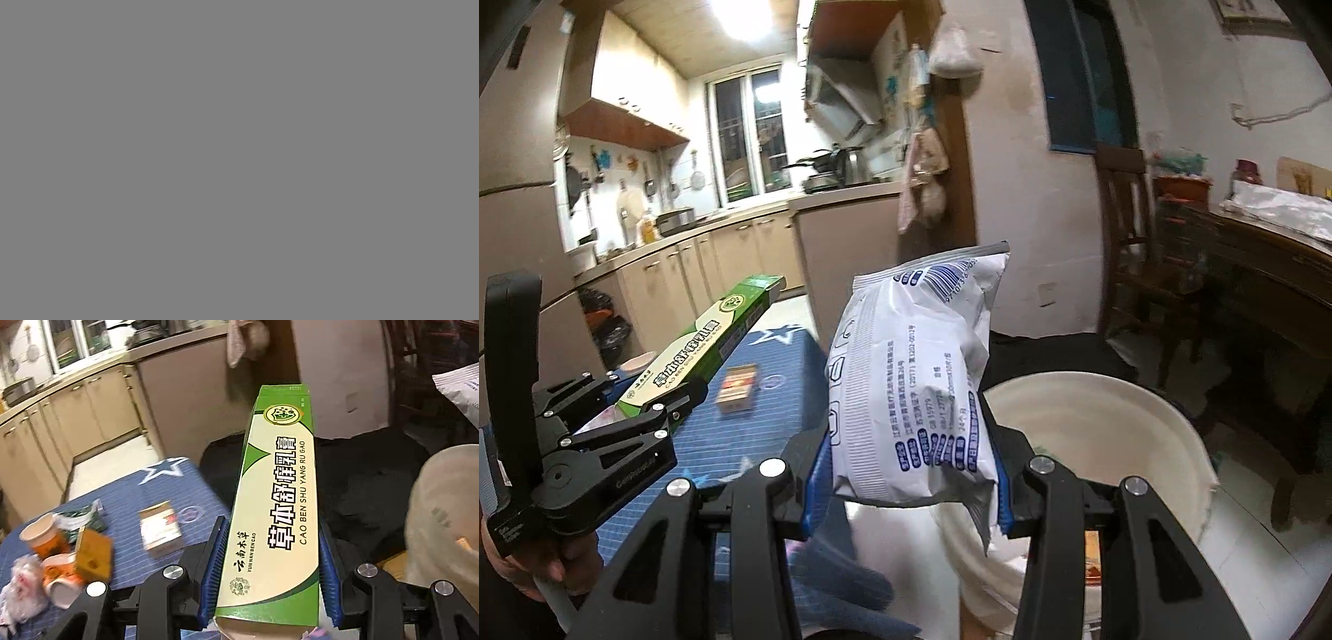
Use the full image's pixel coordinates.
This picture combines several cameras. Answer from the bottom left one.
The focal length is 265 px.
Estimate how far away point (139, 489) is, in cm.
49.8
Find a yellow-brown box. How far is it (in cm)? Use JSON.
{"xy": [93, 552], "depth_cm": 29.8}
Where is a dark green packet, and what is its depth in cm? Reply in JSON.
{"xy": [82, 517], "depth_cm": 39.3}
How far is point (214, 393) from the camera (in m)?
1.164
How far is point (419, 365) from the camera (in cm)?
141.3
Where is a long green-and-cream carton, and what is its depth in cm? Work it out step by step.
Position in the image: (276, 503)
Opposite edges: (235, 499), (317, 510)
Size in the image = √((317 - 235)² + (510 - 499)²) = 83 px
True size ≈ 3.4 cm
Distance = focal length × true size / size in the image = 265 × 3.4 / 83 = 10.9 cm
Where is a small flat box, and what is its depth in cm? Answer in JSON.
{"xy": [160, 533], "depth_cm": 34.2}
